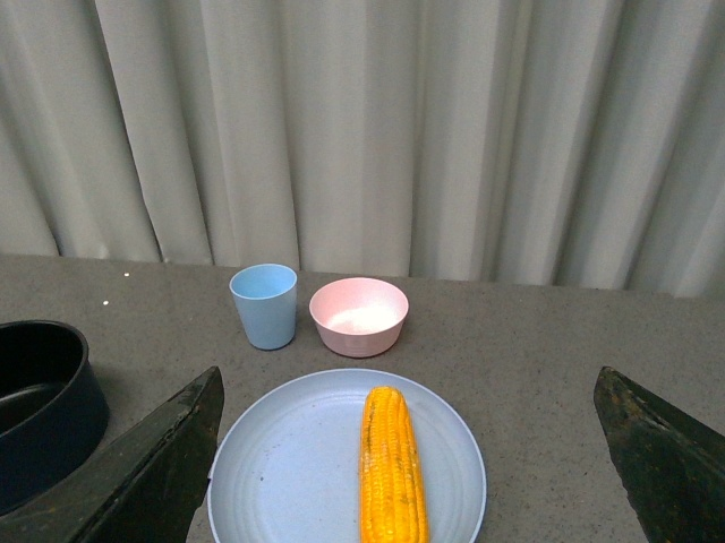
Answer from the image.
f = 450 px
1. Distance of the spot at (642,364) from the lens?
a. 52.1 cm
b. 86.1 cm
a
2. The spot at (168,416) is how far from the camera?
a. 8.0 cm
b. 13.7 cm
a
3. what is distance of the spot at (327,272) to the camera
a. 201.6 cm
b. 120.5 cm
c. 72.1 cm
c
4. Work out whether the spot at (111,292) or the spot at (480,113) is the more distant one.
a. the spot at (480,113)
b. the spot at (111,292)
b
5. In this picture, how far from the camera is the spot at (475,212)?
a. 99.3 cm
b. 64.0 cm
b
6. I need to know: is the spot at (239,141) over 31 cm from the camera?
a. No
b. Yes
b
